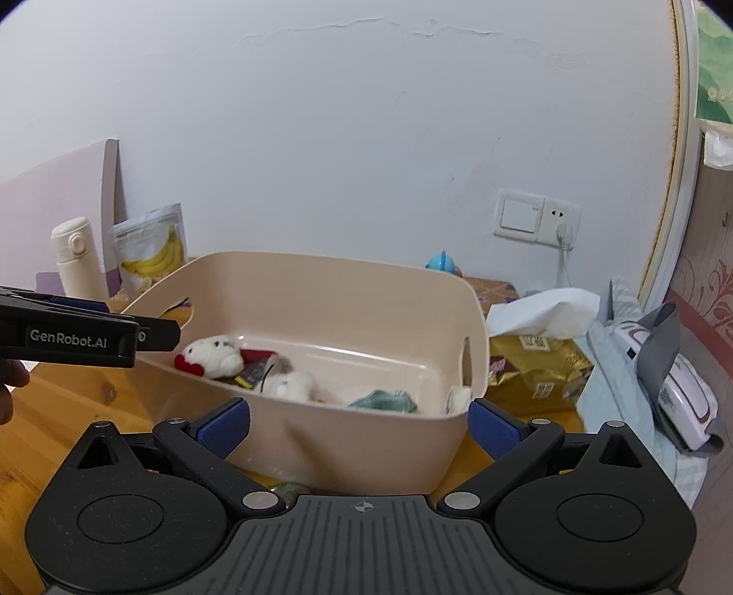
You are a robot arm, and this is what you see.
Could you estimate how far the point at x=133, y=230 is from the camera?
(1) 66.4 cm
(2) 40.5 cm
2

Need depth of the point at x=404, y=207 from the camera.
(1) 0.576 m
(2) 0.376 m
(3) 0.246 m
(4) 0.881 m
1

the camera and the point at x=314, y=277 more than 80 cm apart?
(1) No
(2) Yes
1

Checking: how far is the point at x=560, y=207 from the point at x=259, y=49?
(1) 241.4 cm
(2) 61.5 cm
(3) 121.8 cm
2

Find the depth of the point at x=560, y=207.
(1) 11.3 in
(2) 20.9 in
2

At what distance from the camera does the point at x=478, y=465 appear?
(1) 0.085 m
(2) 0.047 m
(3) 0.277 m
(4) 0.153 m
3

